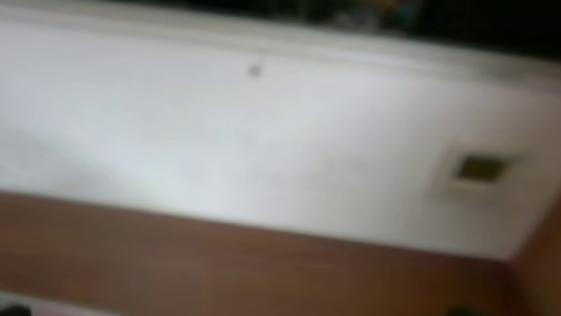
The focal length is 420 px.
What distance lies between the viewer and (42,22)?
62.3 cm

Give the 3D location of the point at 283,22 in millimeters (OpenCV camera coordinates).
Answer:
(2, -216, 683)

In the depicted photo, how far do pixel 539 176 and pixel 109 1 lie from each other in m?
0.801

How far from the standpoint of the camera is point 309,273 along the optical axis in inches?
30.64

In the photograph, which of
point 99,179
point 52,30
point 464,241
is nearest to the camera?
point 52,30

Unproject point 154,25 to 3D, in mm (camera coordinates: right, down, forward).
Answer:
(-193, -203, 634)

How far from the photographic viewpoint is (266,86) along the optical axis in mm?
691

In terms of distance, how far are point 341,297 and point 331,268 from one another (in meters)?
0.063

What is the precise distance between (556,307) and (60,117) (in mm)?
927

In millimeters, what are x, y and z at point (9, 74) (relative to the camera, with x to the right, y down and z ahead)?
(-457, -142, 668)

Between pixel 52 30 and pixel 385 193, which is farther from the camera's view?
pixel 385 193

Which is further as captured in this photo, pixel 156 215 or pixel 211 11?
pixel 156 215

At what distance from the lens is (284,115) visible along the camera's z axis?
2.369 feet

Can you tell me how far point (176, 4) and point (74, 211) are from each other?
44.3cm

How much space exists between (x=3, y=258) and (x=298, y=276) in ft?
1.712

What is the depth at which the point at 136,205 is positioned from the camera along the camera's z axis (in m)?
0.827

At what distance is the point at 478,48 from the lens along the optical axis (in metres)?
0.707

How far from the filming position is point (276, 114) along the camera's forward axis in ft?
2.363

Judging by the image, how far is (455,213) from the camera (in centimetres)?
84.3

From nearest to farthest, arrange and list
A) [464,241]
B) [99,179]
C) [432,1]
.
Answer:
[432,1] < [99,179] < [464,241]

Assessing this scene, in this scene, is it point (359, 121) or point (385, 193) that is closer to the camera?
point (359, 121)

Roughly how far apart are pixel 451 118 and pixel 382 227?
25.6 cm

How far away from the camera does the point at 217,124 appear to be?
729mm
